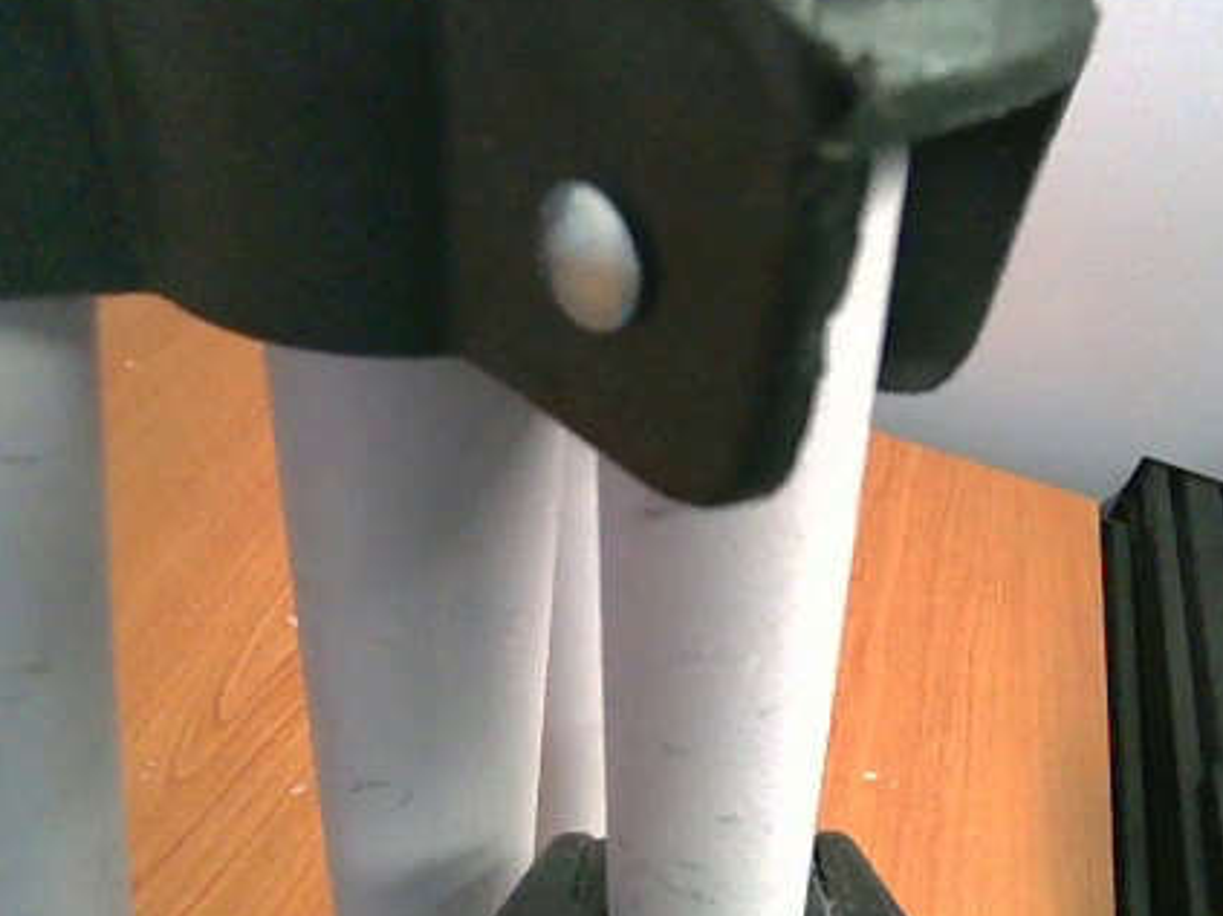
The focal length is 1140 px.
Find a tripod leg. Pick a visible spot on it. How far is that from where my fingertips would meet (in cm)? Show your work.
Where the fingertips would meet: at (697, 905), depth ≈ 9.5 cm
Tripod leg: at (727, 602), depth ≈ 5.8 cm
Ahead = object depth − fingertip depth = 5.8 − 9.5 = -3.7 cm
Right of the fingertips ≈ 0.1 cm
Down from the fingertips ≈ -2.9 cm
Distance = √(ahead² + right² + down²) = √((-3.7)² + 0.1² + (-2.9)²) = 4.7 cm
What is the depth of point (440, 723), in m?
0.074
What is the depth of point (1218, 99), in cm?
50.6
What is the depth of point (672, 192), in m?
0.043
